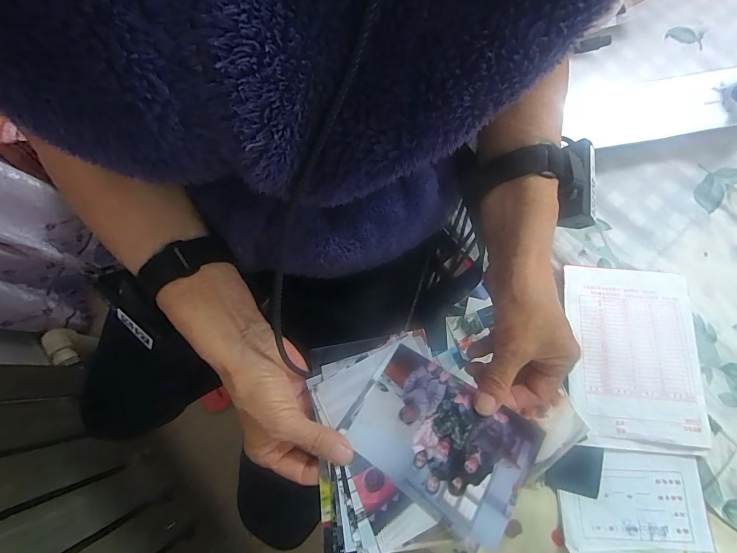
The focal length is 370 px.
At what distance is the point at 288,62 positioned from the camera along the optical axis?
0.463 feet

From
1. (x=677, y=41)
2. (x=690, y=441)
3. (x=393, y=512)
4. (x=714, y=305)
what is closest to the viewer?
(x=393, y=512)

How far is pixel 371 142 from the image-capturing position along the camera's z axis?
0.173 metres

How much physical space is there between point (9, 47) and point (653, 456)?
55.3 centimetres

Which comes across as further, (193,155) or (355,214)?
(355,214)

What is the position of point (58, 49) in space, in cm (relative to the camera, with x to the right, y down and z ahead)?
(-10.6, -7.8, 13.2)

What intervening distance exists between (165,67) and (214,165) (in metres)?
0.053

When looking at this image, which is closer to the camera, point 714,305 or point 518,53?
point 518,53

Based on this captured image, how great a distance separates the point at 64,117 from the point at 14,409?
2.002ft

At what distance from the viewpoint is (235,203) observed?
0.944 ft

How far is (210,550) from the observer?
2.309ft

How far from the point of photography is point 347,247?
309 millimetres

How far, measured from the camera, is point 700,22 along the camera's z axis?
0.546 metres

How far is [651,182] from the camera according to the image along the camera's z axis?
0.471 m

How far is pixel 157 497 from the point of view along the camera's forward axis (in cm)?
66.1

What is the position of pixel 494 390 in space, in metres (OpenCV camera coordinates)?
(0.094, 0.085, 0.275)

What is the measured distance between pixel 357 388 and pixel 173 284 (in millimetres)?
162

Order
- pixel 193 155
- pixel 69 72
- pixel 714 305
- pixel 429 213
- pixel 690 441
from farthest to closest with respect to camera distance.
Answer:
pixel 714 305
pixel 690 441
pixel 429 213
pixel 193 155
pixel 69 72

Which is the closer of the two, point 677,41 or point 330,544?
point 330,544

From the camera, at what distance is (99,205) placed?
274 millimetres

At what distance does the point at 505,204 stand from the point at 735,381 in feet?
1.189

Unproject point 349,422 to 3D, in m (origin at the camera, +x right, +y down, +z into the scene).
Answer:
(-0.014, 0.115, 0.297)

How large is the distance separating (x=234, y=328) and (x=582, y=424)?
1.173 feet
